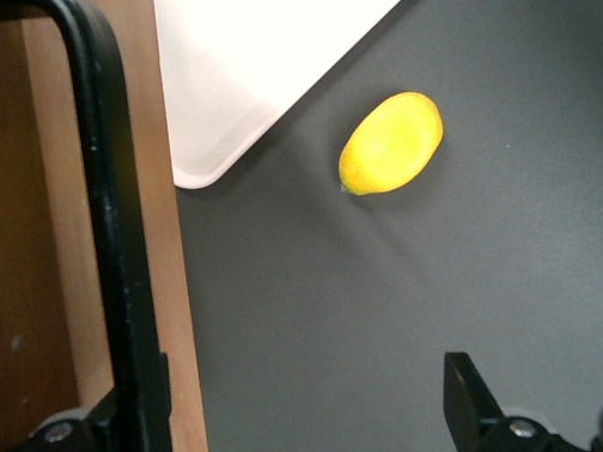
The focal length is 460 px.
Do you have the lemon in sight? Answer: yep
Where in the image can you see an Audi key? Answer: not in the image
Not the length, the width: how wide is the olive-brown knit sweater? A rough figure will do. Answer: not visible
What is the distance between the camera and the black bar handle at pixel column 111, row 238? A rough figure will do. Answer: 10 centimeters
